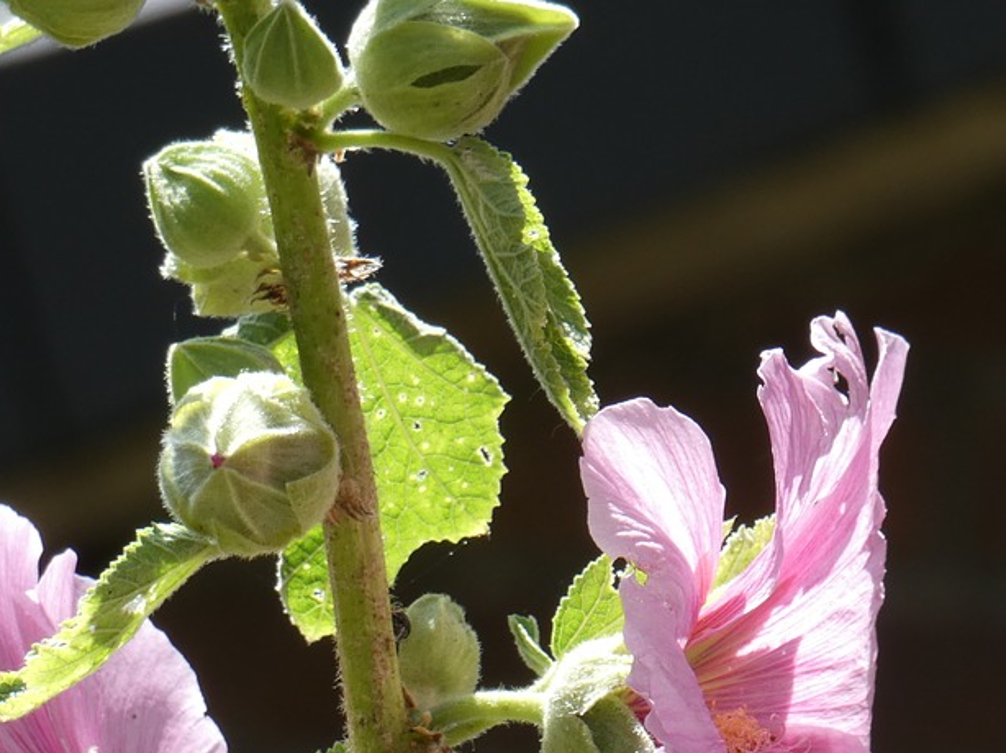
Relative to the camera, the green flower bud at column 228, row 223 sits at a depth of 48.5 cm.
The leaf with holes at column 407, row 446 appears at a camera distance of 51.3 cm.
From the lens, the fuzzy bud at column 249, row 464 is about 45.2 cm away.
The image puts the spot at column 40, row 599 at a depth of 49.2 cm.
